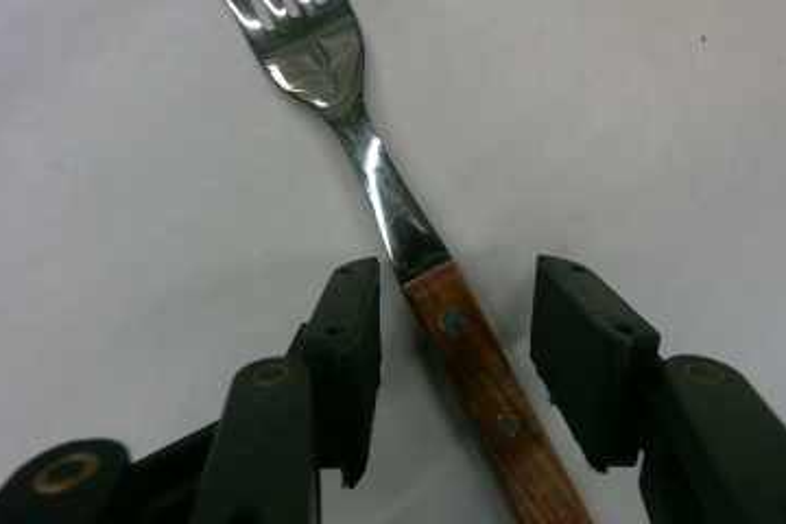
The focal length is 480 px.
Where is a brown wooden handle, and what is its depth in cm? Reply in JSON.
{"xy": [540, 487], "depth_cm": 10.5}
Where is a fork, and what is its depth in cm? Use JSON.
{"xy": [304, 42], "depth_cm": 10.2}
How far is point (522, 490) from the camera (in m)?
0.105
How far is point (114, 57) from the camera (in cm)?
10.7
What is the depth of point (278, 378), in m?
0.064
